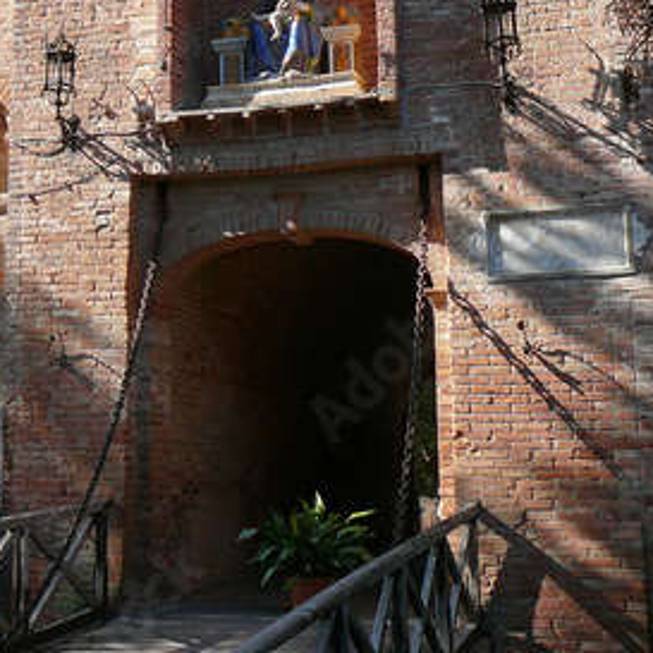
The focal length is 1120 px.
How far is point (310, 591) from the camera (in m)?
7.543
